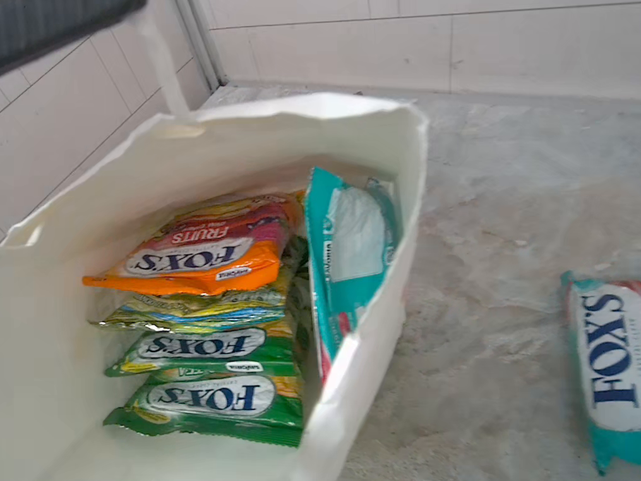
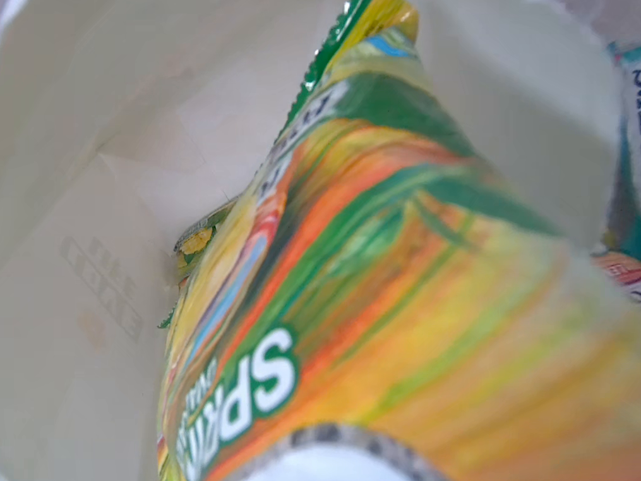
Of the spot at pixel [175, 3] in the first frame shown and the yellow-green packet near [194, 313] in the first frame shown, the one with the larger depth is the spot at pixel [175, 3] in the first frame shown.
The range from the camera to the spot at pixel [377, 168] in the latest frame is 7cm.
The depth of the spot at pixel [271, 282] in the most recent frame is 8cm.
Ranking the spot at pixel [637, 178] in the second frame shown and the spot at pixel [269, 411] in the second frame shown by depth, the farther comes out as the spot at pixel [637, 178] in the second frame shown.
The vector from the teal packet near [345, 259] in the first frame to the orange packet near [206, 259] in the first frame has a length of 9cm.
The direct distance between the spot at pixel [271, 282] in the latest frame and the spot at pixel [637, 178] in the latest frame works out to 27cm.
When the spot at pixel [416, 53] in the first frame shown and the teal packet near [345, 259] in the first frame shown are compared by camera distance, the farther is the spot at pixel [416, 53] in the first frame shown.
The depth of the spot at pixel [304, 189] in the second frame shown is 8cm.
